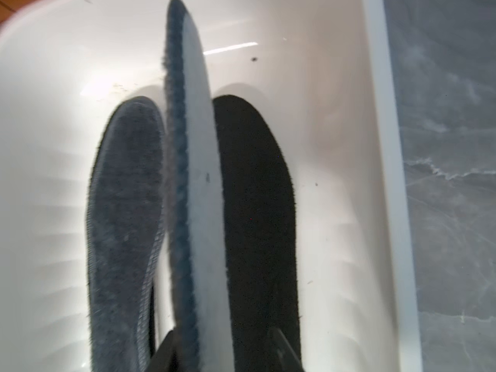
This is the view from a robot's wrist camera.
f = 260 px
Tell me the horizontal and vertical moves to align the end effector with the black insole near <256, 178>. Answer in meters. right: 0.021, then up: 0.018
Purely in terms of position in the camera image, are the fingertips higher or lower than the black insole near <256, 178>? lower
